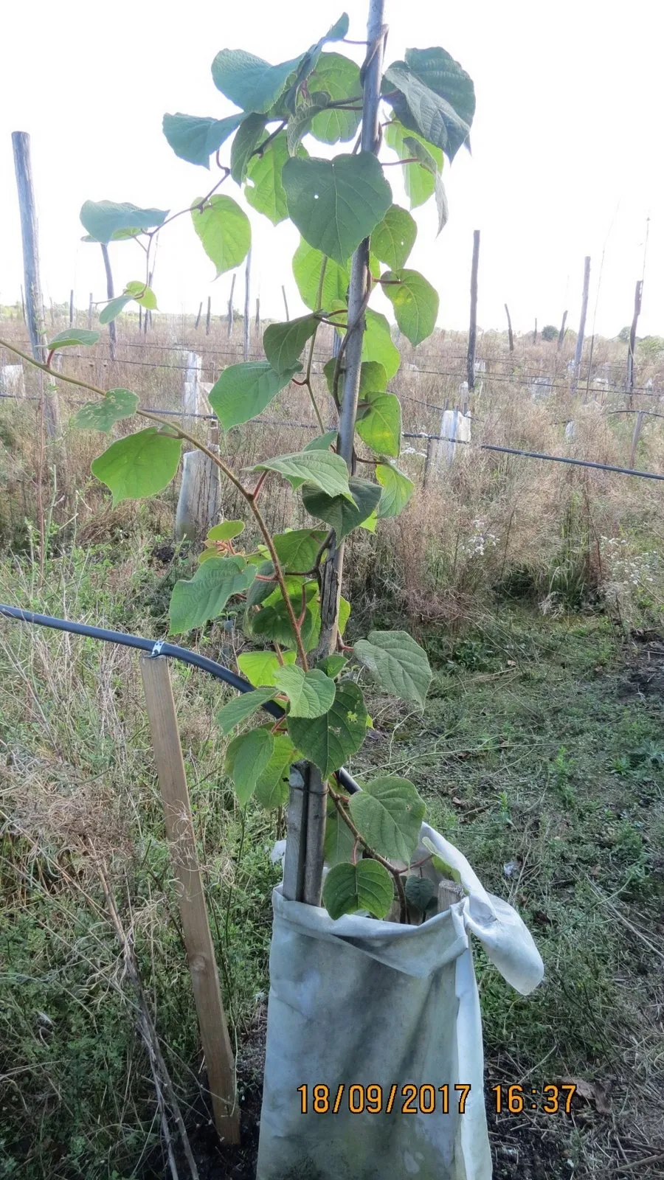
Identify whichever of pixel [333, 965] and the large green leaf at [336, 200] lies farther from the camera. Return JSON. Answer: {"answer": "pixel [333, 965]"}
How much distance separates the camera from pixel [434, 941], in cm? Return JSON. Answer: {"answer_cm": 111.5}
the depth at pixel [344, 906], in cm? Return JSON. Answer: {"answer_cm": 111.6}
